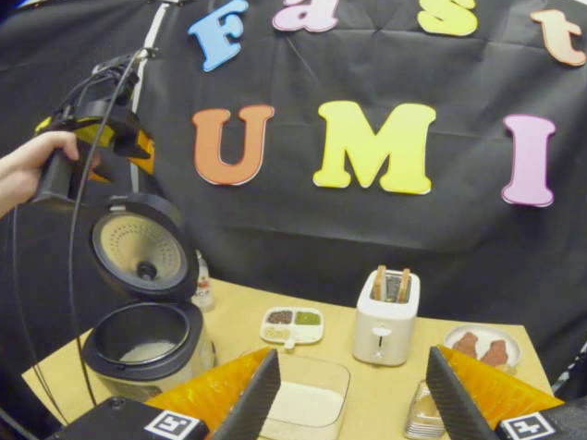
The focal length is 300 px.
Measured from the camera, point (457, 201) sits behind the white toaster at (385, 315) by 9.1 inches.
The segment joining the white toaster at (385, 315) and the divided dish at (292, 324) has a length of 11.3 inches.
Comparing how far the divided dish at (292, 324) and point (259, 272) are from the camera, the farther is point (259, 272).
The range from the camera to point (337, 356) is 23.5 inches.
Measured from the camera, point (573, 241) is 23.7 inches away.
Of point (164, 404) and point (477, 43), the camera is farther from point (477, 43).
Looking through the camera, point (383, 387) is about 19.0 inches away.
